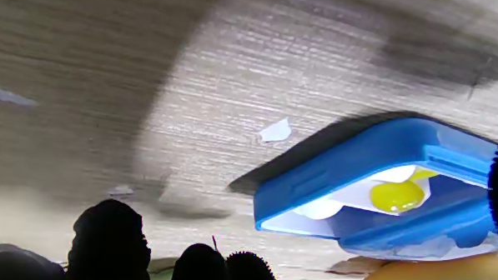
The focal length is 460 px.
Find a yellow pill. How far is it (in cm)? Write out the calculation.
Location: (396, 196)
Opposite edges: (371, 199), (424, 194)
Size in pixels = sqrt((424 - 371)^2 + (199 - 194)^2) = 53 px
Actual size ≈ 1.4 cm
Distance = focal length * actual size / size in pixels = 460 * 1.4 / 53 = 12.2 cm
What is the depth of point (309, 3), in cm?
7.5
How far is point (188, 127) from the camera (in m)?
0.113
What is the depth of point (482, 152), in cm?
11.3
